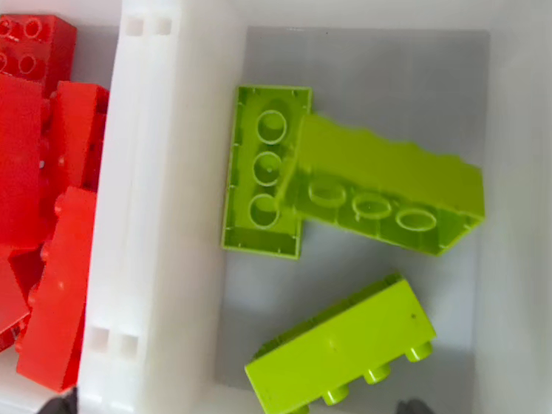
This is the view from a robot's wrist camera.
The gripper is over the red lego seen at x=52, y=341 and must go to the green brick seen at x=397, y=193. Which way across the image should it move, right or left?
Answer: right
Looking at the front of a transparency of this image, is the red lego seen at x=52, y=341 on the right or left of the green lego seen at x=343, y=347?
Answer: left
